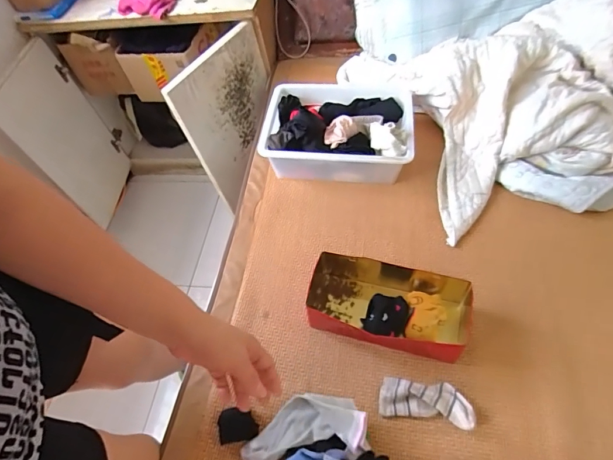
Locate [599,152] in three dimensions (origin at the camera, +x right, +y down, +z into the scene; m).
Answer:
(0.627, -0.166, 0.815)

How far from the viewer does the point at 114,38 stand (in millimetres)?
1201

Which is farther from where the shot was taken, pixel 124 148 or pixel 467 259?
pixel 124 148

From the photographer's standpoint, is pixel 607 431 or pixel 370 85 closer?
pixel 607 431

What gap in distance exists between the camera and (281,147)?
90.6cm

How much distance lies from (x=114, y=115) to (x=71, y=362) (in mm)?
1200

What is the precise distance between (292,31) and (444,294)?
972 millimetres

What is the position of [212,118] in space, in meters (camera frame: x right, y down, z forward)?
(-0.276, -0.329, 1.138)

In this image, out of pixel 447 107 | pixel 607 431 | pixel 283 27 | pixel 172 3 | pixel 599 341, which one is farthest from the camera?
pixel 283 27

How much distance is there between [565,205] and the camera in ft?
2.704

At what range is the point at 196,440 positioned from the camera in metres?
0.658

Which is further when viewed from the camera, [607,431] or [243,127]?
[243,127]

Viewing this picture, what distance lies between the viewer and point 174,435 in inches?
26.19

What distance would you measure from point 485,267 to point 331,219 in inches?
13.87

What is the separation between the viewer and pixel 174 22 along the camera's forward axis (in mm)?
1119

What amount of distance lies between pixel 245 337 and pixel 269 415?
309 mm

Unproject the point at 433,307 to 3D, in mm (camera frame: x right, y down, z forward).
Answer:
(234, 142, 708)

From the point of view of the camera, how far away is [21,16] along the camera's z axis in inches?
46.10

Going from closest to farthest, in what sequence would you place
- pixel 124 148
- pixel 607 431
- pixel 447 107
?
pixel 607 431, pixel 447 107, pixel 124 148

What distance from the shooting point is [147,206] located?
5.652 ft

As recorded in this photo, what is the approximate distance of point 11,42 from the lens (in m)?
1.188

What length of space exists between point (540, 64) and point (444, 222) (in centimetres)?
42.0

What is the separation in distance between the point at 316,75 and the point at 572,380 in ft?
3.463
